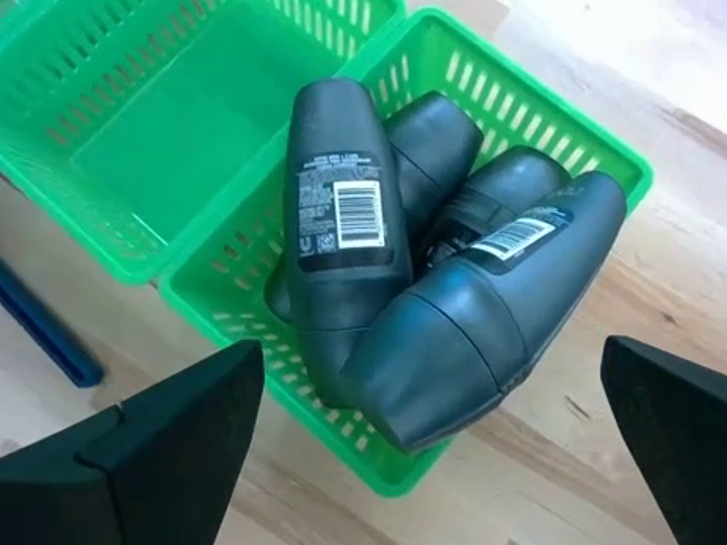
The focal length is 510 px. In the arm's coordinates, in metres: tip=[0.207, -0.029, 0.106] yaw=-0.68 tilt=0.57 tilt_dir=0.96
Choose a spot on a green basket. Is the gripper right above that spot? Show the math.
Green basket: at (433, 57)
Spot straight below the gripper: (443, 371)
Error right in the picture ≈ 0.000 m
Error up in the picture ≈ 0.131 m
Picture right, in the arm's axes = (cos(yaw), sin(yaw)) = (cos(-0.68), sin(-0.68)) = (0.778, -0.629)
Picture up, in the arm's axes = (-sin(yaw), cos(yaw)) = (0.629, 0.778)
Move = error right × picture right + error up × picture up = 0.000 × (0.778, -0.629) + 0.131 × (0.629, 0.778) = (0.082, 0.102) m
Target = tip + move = (0.207, -0.029) + (0.082, 0.102) = (0.289, 0.073) m
Distance to move = √(0.082² + 0.102²) = 0.131 m
Lined up (within 0.02 m)? 0.131 ≥ 0.02, so no
